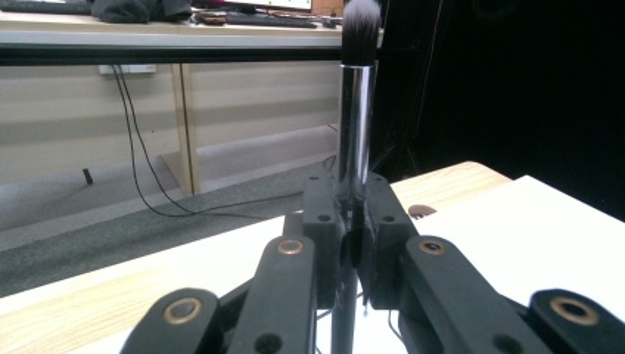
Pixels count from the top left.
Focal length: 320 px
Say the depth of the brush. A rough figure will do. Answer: roughly 0.09 m
